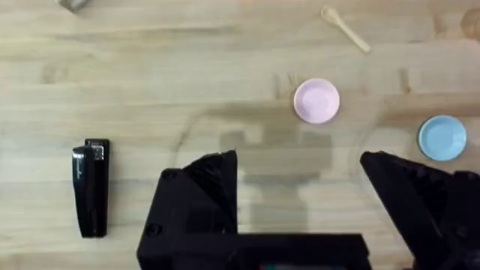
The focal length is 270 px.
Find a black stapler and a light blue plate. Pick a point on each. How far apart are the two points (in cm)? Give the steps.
Black stapler: at (91, 187), depth ≈ 47.0 cm
Light blue plate: at (442, 136), depth ≈ 47.9 cm
Difference across the image ≈ 61.7 cm
Depth difference = 47.9 − 47.0 = 0.9 cm
Straight-line distance = √(difference across the image² + depth difference²) = √(61.7² + 0.9²) = 61.7 cm
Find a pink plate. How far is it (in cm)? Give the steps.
Position in the image: (316, 100)
Edge pixels: (293, 101), (340, 101)
Apparent span = 340 − 293 = 47 px
Real span ≈ 8.1 cm
Distance = focal length × real span ÷ apparent span = 270 × 8.1 ÷ 47 = 46.5 cm
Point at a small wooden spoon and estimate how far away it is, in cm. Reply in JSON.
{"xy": [344, 28], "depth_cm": 48.2}
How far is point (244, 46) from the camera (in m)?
0.49
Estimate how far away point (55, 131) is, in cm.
51.2
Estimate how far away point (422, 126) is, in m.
0.47
